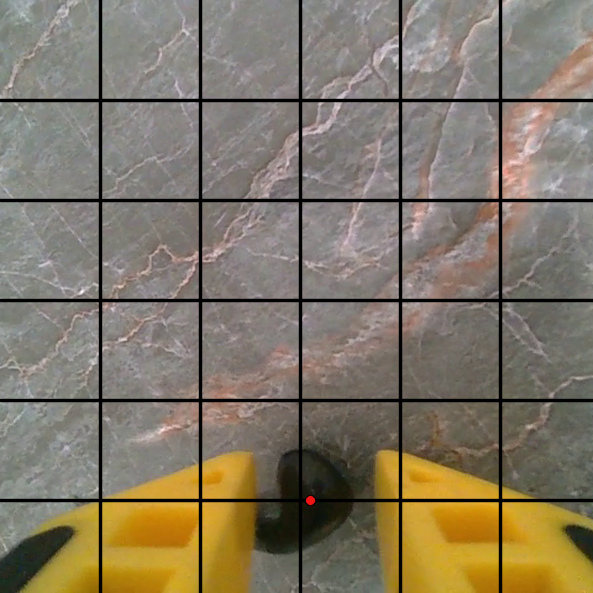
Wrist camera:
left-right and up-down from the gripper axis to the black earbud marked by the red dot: Left by 0.1 centimeters, then down by 0.2 centimeters.
